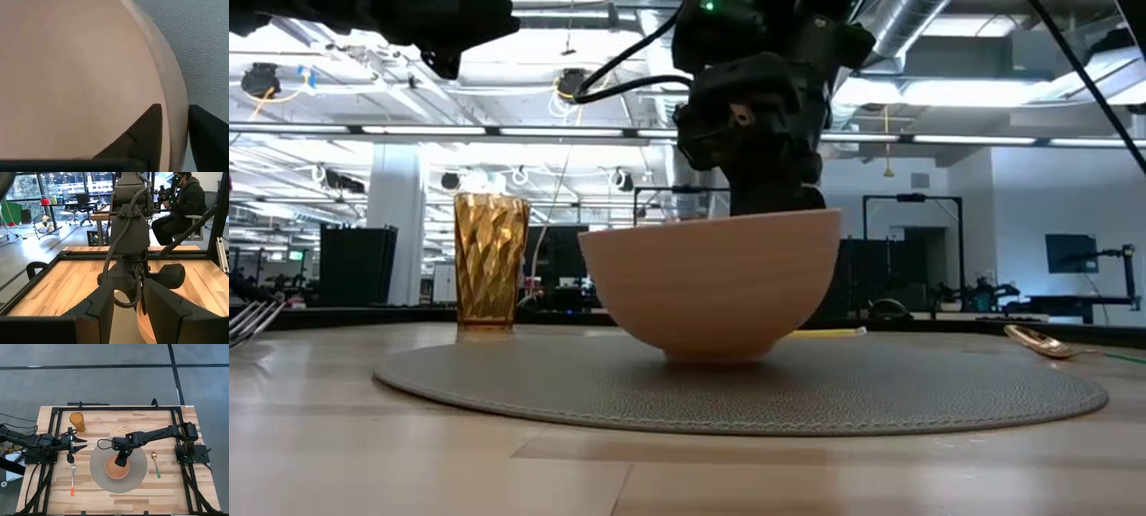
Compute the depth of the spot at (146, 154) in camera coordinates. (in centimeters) around 6.1 centimeters
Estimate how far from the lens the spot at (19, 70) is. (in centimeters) around 16.5 centimeters
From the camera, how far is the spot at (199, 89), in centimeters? around 15.0 centimeters
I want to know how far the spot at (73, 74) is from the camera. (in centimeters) around 16.6 centimeters
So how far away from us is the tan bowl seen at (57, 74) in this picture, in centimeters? around 16.8 centimeters
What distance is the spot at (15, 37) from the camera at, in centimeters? around 15.4 centimeters
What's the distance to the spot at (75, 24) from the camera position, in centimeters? around 15.0 centimeters
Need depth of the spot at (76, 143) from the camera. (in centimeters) around 16.6 centimeters
